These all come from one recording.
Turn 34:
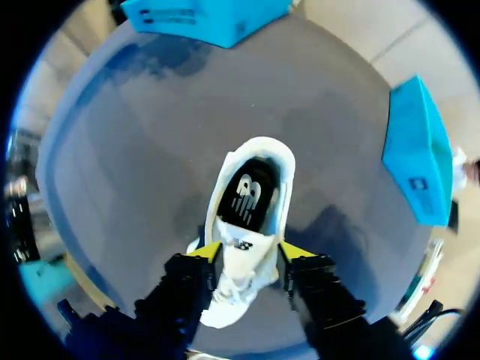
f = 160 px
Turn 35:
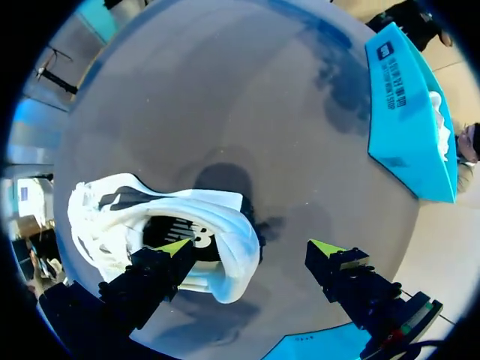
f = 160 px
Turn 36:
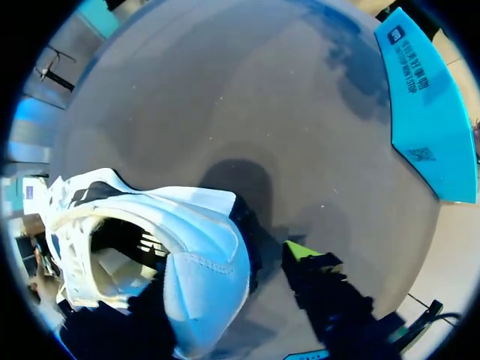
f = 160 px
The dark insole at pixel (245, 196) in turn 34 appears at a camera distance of 18.9cm.
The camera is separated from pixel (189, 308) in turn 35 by 19.4cm.
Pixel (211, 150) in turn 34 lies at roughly 22.6cm from the camera.
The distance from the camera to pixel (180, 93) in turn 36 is 14.1cm.
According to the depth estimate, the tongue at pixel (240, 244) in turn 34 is 13.1cm from the camera.
